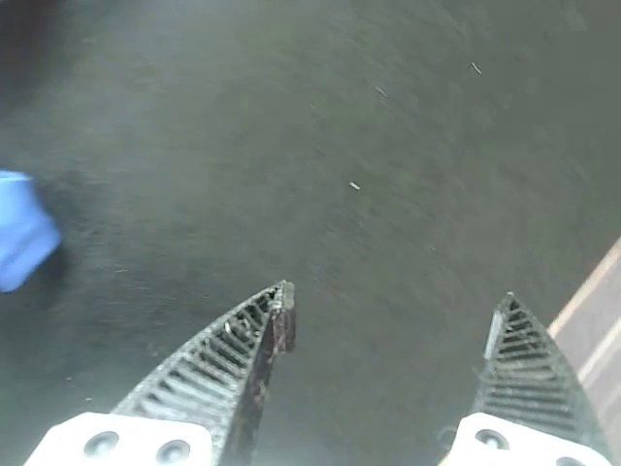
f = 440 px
<question>Give me the depth of point [42, 411]. Use cm. Tell me briefly.</question>
<answer>Somewhere near 22.0 cm.</answer>
<question>Which is closer to where the photo was taken from, point [367, 165] or point [479, 419]? Tell me briefly.</question>
<answer>Point [479, 419] is nearer the lens.</answer>
<question>Using depth, how far is point [367, 165] from point [63, 355]? Use cm. Tell me briefly.</question>
<answer>Somewhere around 18.9 cm.</answer>
<question>what is distance of point [63, 355] to the camera
Use cm. Tell me briefly.</question>
<answer>Point [63, 355] sits about 22.4 cm away.</answer>
<question>Estimate how far from the lens point [177, 165] is. Use cm. Tell me briefly.</question>
<answer>23.8 cm, roughly.</answer>
<question>How far are point [314, 145] and point [479, 419] from each other? Use cm. Tell me briefly.</question>
<answer>They're about 19.0 cm apart.</answer>
<question>Range to point [311, 148]? Use cm. Tell me briefly.</question>
<answer>About 24.9 cm.</answer>
